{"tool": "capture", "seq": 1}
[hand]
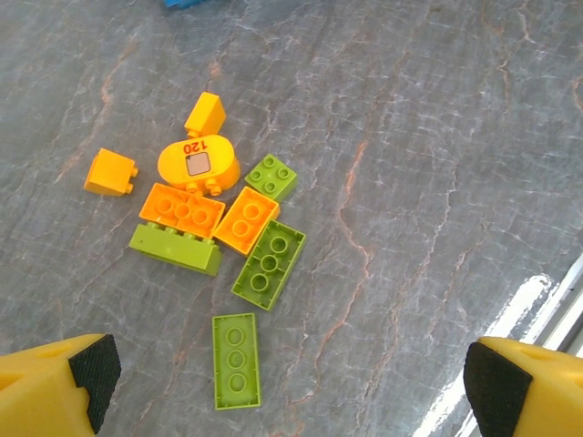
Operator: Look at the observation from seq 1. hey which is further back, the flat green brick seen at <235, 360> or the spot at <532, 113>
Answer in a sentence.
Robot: It would be the spot at <532, 113>.
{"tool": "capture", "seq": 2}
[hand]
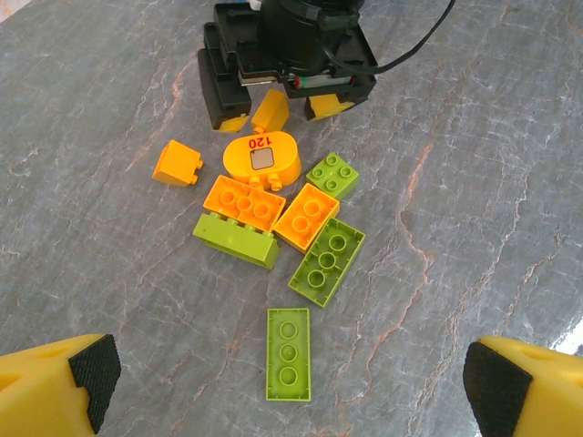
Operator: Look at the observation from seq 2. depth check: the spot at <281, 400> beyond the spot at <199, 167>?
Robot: nope
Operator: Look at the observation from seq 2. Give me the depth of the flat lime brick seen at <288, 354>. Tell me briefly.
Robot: Somewhere near 26.4 centimetres.
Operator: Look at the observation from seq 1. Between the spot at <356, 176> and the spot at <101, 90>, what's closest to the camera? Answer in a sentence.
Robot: The spot at <356, 176> is in front.
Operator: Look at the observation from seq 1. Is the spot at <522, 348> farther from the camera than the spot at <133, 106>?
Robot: nope
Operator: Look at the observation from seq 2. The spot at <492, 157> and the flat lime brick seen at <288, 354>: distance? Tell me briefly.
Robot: About 23.4 centimetres apart.
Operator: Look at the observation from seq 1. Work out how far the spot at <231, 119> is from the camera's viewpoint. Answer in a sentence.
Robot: It's about 33.9 centimetres away.
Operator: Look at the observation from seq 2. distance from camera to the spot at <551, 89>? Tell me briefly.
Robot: 31.5 centimetres, roughly.
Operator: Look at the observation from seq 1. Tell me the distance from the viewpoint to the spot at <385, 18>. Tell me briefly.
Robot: About 36.7 centimetres.
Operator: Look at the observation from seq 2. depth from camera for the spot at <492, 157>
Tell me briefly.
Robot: About 30.2 centimetres.
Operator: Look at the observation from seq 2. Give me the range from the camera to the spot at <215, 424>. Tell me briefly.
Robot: 26.3 centimetres.
